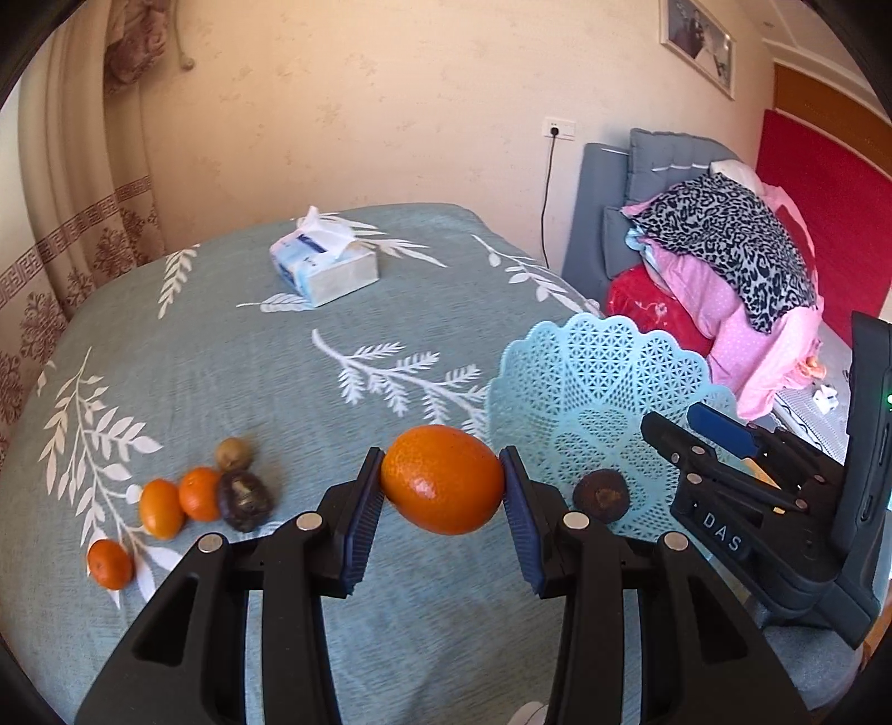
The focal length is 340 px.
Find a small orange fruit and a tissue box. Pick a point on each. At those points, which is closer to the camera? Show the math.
Small orange fruit: at (441, 477), depth ≈ 9.7 cm
Tissue box: at (305, 265), depth ≈ 34.4 cm
Depths: 9.7 < 34.4
Answer: small orange fruit
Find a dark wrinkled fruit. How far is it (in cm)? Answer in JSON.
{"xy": [243, 497], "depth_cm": 17.6}
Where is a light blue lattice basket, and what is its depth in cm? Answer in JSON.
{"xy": [571, 394], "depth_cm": 27.8}
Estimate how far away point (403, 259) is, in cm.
44.7
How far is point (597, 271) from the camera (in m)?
1.427
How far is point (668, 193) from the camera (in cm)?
113.7
